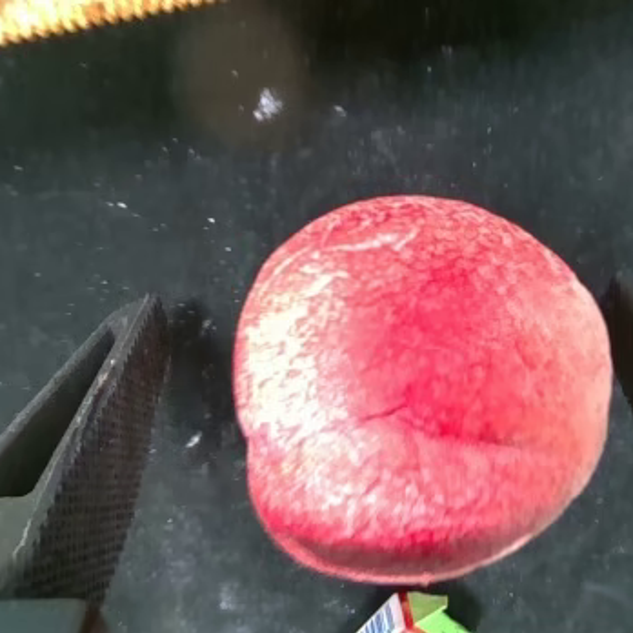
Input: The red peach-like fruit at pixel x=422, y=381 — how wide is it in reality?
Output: About 57 mm
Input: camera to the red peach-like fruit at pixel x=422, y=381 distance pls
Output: About 77 mm
